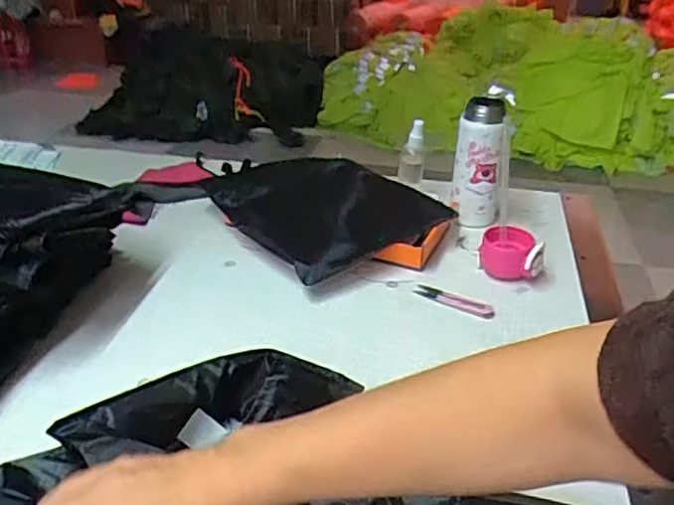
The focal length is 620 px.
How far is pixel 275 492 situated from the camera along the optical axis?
34.8cm

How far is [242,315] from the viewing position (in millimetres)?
743

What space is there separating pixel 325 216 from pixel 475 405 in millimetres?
671

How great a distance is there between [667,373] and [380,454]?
15.5 cm

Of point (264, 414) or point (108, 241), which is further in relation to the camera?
point (108, 241)

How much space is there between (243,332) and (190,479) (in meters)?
0.37

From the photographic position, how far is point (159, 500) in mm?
353

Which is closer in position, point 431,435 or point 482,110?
point 431,435

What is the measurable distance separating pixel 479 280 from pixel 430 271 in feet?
0.21

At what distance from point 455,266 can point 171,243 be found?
403mm

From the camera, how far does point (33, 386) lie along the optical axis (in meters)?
0.63

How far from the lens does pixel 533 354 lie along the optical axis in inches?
13.61

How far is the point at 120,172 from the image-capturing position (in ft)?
4.02

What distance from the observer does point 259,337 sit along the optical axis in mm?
720

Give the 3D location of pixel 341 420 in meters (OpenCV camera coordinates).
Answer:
(0.003, 0.099, 0.362)

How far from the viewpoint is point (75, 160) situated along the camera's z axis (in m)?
1.21

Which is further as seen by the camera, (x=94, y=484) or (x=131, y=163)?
(x=131, y=163)

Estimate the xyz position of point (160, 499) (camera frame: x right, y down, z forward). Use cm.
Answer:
(-10.1, 14.1, 35.2)

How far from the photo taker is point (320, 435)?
1.170 ft

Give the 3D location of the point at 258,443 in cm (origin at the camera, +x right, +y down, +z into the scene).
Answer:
(-4.6, 11.3, 36.3)

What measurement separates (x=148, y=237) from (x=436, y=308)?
0.43m

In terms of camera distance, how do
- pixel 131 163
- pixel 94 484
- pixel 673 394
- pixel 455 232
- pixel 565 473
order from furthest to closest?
1. pixel 131 163
2. pixel 455 232
3. pixel 94 484
4. pixel 565 473
5. pixel 673 394

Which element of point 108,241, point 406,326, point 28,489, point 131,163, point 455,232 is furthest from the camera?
point 131,163
